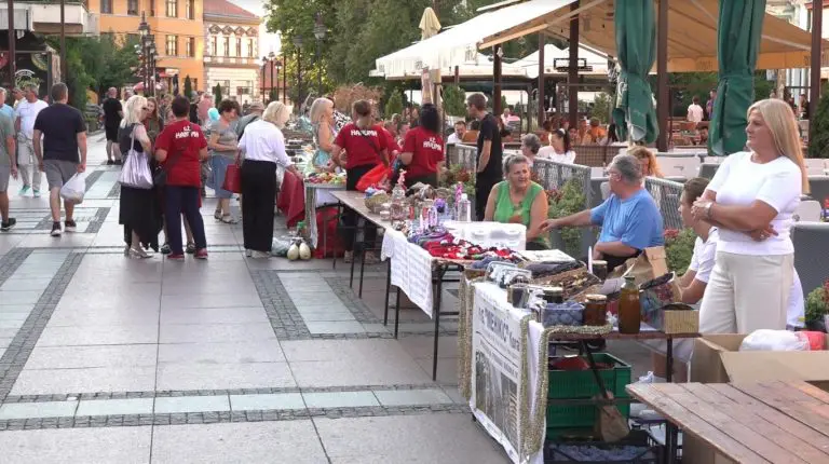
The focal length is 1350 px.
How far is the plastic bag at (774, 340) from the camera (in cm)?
595.7
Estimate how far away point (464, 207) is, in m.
10.547
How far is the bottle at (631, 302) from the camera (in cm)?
627.0
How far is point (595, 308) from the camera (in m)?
6.223
